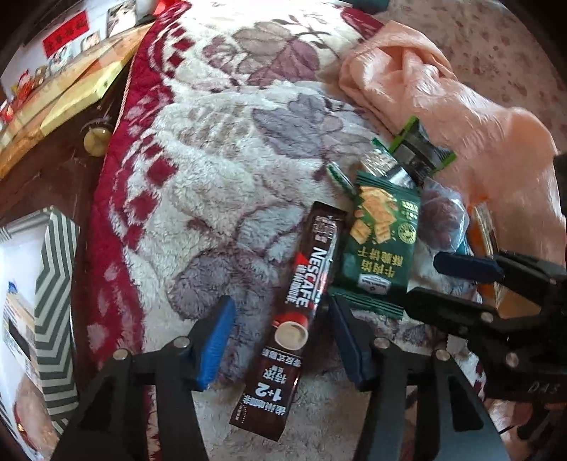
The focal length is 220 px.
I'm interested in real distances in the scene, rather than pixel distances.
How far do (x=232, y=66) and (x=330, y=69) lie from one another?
150 mm

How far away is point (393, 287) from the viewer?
4.76 inches

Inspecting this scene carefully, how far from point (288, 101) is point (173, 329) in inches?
9.54

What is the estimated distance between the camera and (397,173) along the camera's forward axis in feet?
0.519

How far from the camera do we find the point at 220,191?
15.2cm

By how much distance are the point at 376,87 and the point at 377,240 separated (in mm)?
237

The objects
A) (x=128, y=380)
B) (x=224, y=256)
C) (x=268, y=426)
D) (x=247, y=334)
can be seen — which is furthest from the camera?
(x=224, y=256)

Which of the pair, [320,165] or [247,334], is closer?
[247,334]

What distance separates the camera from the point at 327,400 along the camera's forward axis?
10.8cm

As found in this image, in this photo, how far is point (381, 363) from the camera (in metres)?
0.065

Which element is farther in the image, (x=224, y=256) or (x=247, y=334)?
(x=224, y=256)

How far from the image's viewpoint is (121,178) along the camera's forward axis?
155 mm

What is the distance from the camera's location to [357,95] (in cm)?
24.8

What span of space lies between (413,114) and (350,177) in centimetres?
13.7

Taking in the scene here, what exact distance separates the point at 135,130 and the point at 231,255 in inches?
7.53

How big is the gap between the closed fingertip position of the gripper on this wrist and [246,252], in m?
0.037

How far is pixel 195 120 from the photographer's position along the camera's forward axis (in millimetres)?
181

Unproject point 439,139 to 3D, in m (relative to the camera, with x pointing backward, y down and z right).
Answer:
(-0.167, -0.113, 0.170)

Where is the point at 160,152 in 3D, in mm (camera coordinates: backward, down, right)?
(-163, -84, -109)

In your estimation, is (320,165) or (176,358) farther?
(320,165)

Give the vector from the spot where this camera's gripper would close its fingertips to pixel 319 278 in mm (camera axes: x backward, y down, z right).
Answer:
(10, -16, 22)

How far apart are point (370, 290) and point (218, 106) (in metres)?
0.224

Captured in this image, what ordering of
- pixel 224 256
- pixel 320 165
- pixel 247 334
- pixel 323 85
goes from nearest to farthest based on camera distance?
pixel 247 334
pixel 224 256
pixel 320 165
pixel 323 85

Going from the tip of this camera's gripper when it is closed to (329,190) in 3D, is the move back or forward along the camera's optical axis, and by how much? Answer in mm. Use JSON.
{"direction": "forward", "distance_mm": 32}

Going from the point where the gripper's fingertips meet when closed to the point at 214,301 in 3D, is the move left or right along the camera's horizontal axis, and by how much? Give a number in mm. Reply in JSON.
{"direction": "left", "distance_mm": 39}

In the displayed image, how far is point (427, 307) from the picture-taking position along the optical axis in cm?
8.9

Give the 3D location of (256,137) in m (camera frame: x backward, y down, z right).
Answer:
(-0.176, -0.095, -0.022)
